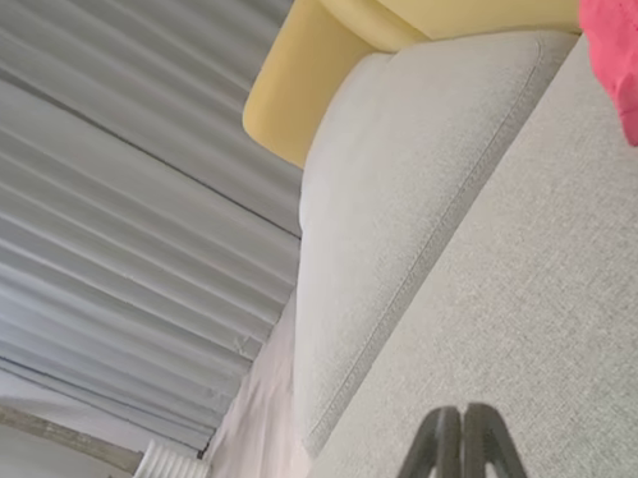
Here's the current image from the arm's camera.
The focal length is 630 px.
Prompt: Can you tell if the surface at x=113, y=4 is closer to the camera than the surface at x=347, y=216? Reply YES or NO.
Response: NO

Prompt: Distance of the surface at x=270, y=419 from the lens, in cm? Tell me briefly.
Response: The surface at x=270, y=419 is at a depth of 277 cm.

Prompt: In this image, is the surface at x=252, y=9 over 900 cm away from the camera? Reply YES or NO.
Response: NO

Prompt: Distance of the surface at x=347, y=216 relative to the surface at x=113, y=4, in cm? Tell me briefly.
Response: The 3D distance between the surface at x=113, y=4 and the surface at x=347, y=216 comes to 321 cm.

